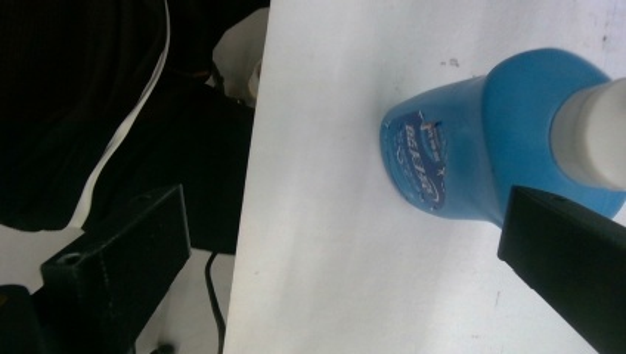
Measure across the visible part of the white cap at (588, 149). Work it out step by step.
Real size ≈ 2.8 cm
Edges: (588, 89), (588, 183)
Apparent size = 183 - 89 = 94 px
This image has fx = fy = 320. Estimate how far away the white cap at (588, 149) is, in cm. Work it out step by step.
Distance from the camera = focal length × real size / apparent size = 320 × 2.8 / 94 = 9.5 cm
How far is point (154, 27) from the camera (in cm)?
32.9
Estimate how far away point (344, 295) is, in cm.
28.0
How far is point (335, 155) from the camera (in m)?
0.27
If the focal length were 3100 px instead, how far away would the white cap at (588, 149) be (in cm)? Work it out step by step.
Distance from the camera = focal length × real size / apparent size = 3100 × 2.8 / 94 = 92.3 cm
